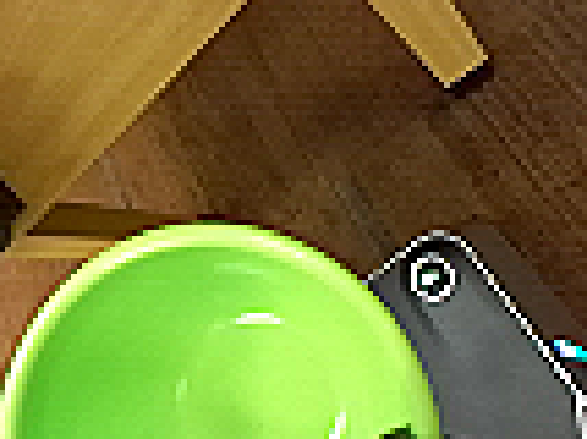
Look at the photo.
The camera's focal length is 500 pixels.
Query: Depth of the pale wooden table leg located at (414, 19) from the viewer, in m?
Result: 0.636 metres
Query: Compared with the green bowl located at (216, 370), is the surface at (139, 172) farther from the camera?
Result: yep
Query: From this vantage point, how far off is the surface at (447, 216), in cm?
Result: 86.4 centimetres
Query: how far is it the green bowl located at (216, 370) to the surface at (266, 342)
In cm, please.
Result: 1.9 centimetres
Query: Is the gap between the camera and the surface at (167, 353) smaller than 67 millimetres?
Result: nope
